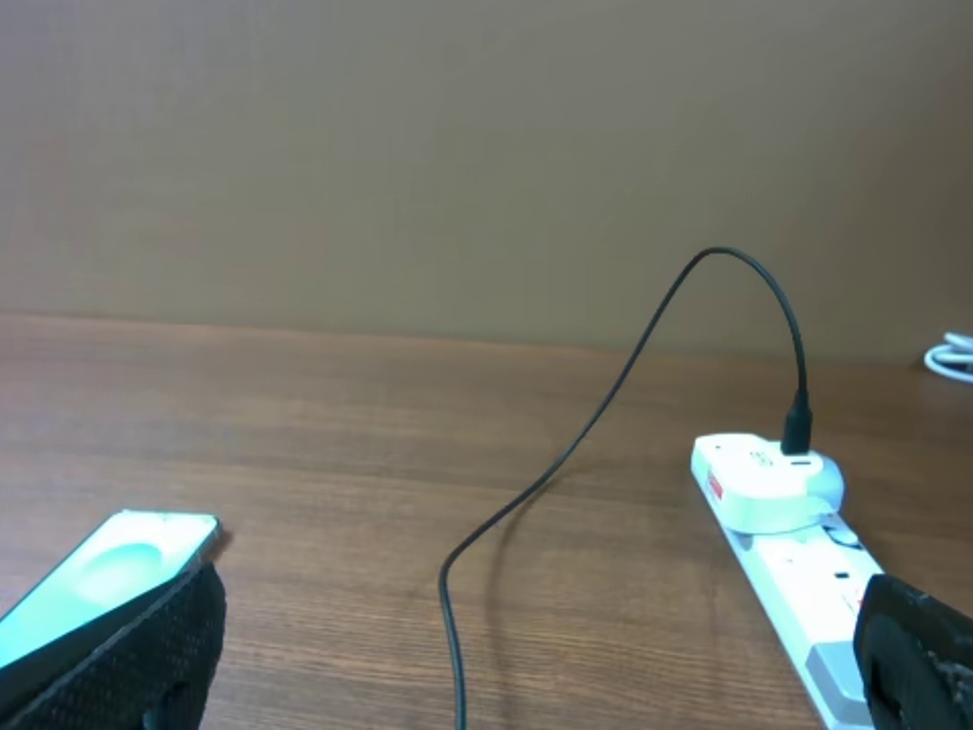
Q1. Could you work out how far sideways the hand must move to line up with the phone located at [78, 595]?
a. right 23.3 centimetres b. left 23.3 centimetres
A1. b

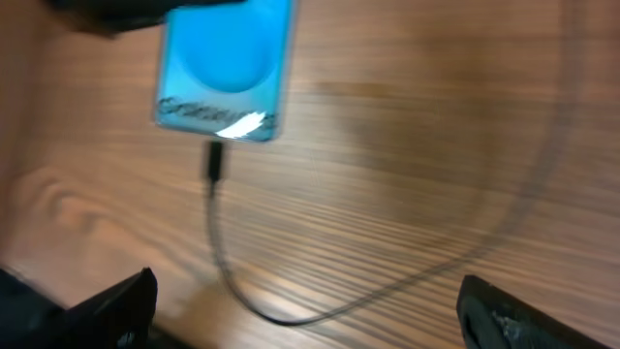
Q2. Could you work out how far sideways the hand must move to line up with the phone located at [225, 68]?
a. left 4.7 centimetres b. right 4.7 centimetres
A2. a

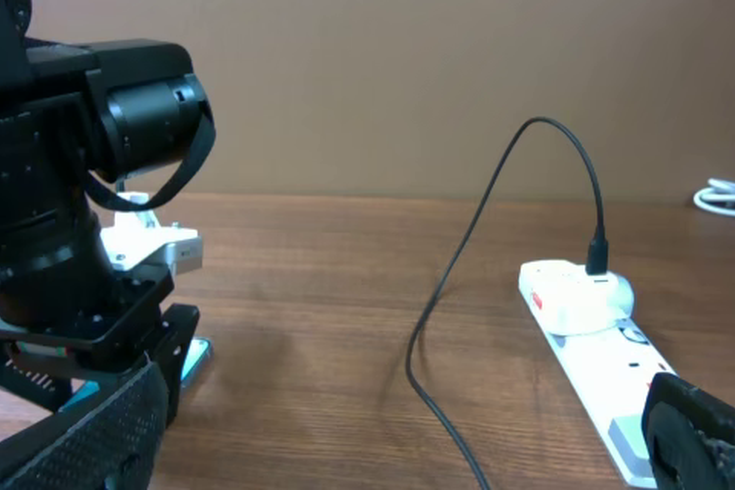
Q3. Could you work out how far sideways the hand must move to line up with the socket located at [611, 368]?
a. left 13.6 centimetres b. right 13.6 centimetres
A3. b

